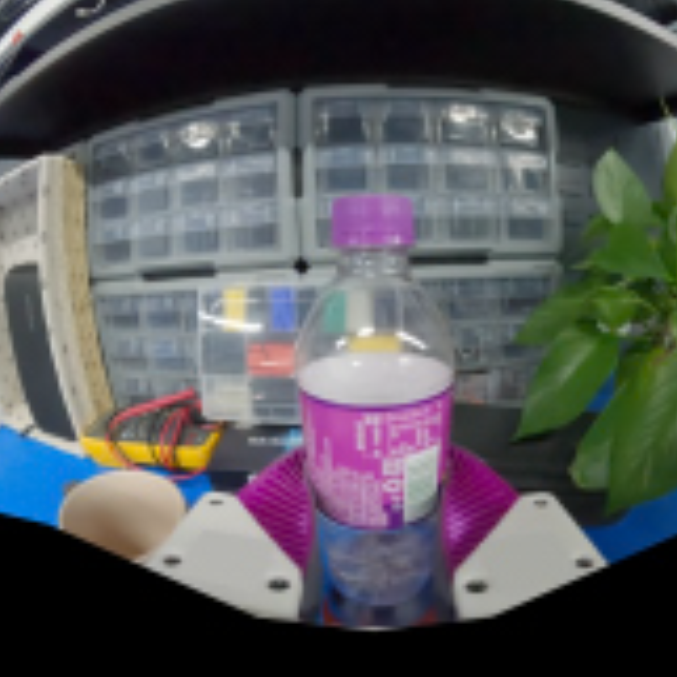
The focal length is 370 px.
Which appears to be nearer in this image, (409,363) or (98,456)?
(409,363)

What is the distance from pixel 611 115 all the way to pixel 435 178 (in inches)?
18.14

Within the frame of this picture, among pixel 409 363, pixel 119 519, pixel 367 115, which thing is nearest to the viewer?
pixel 409 363

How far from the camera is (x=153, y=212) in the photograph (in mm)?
387

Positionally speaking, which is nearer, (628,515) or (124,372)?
(628,515)

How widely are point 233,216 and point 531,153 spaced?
352mm

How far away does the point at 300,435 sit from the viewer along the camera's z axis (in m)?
0.358

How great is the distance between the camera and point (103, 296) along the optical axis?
41.9 centimetres

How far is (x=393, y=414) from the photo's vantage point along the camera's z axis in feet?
0.331

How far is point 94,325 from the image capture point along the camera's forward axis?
422mm

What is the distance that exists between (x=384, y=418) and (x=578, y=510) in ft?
0.824

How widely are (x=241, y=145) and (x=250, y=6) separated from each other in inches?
6.42

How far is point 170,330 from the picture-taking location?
429 mm

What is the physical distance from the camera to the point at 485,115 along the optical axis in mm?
333

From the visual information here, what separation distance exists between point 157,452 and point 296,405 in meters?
0.167

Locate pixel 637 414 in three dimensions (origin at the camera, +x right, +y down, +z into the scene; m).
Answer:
(0.181, 0.054, 0.167)

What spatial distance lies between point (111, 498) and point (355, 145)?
403 mm

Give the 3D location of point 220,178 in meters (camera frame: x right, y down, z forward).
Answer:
(-0.137, -0.175, 0.373)

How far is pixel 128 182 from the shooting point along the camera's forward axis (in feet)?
1.234

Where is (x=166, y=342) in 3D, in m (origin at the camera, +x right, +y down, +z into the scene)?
(-0.221, 0.010, 0.434)

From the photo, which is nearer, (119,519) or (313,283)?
(119,519)

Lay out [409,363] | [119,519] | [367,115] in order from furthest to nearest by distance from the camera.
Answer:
[367,115]
[119,519]
[409,363]

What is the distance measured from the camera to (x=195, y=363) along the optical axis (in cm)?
43.9
